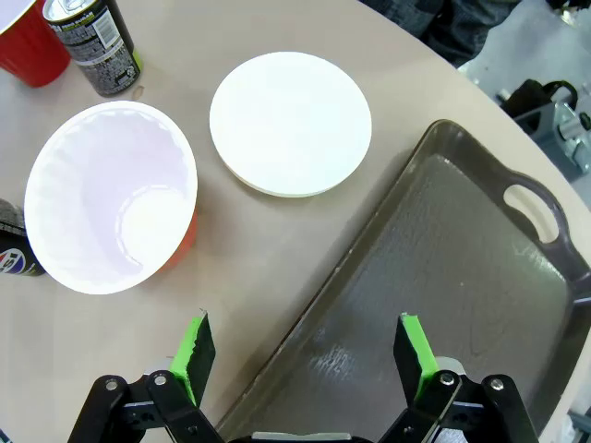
measured depth of pixel 103,172: 0.192 m.
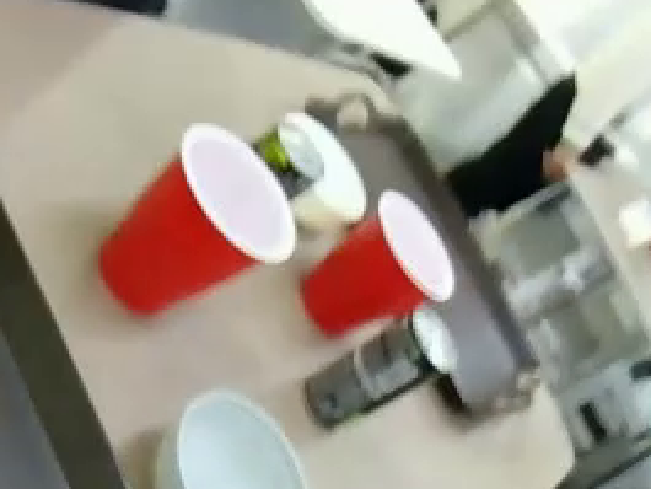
measured depth of pixel 335,286: 0.780 m.
